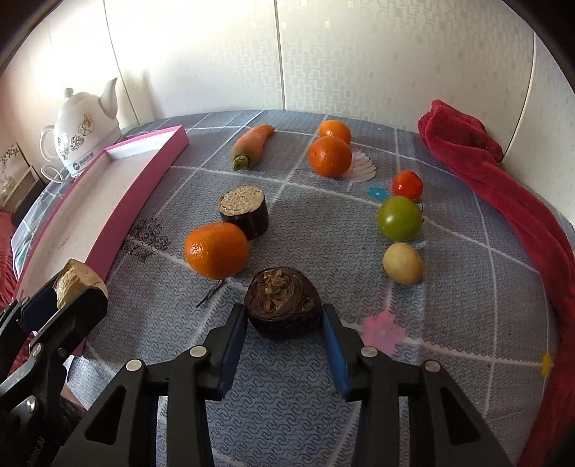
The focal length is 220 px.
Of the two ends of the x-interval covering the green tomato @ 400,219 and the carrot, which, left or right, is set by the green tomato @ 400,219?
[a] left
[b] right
[b]
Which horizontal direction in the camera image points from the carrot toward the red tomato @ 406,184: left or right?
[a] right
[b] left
[a]
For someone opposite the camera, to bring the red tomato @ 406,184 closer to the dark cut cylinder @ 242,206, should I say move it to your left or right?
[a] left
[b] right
[b]
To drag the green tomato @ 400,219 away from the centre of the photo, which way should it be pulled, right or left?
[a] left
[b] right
[b]
